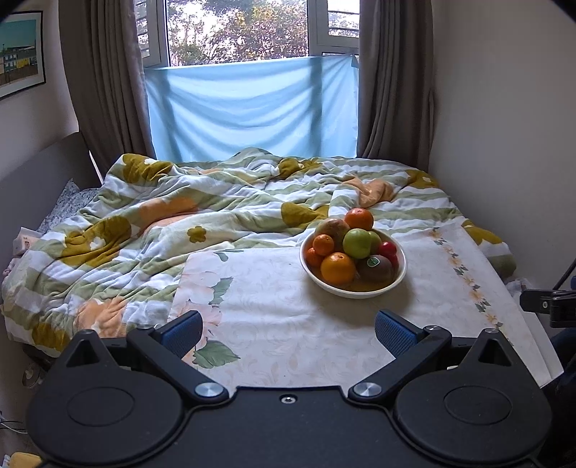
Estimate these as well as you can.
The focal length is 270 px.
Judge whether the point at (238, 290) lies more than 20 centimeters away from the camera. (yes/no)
Yes.
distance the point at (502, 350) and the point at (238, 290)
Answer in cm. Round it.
I get 42 centimeters.
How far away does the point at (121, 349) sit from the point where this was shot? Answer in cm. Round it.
It's about 8 centimeters away.
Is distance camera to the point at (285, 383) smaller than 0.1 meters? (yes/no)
No.
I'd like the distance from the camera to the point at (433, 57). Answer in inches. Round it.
41 inches.
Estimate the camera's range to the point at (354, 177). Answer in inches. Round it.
Approximately 44 inches.
